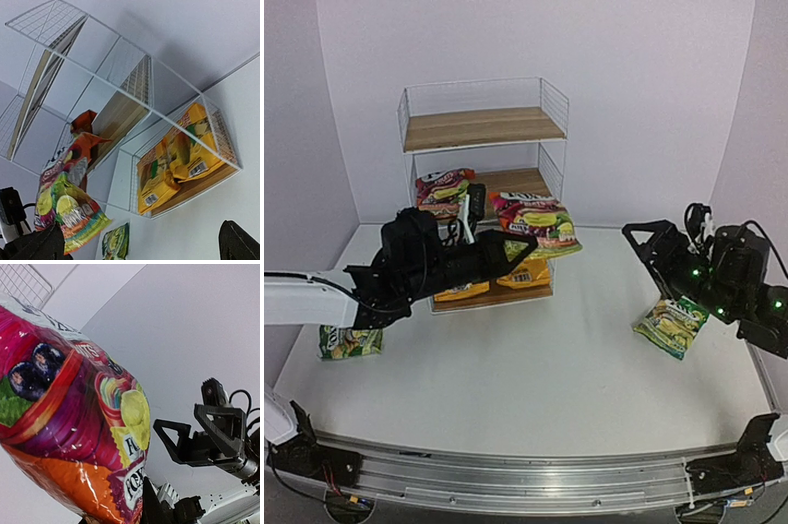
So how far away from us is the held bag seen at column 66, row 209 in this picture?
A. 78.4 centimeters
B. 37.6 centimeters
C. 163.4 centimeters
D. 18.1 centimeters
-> D
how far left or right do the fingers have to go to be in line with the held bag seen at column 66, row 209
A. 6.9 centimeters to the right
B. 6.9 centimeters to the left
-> B
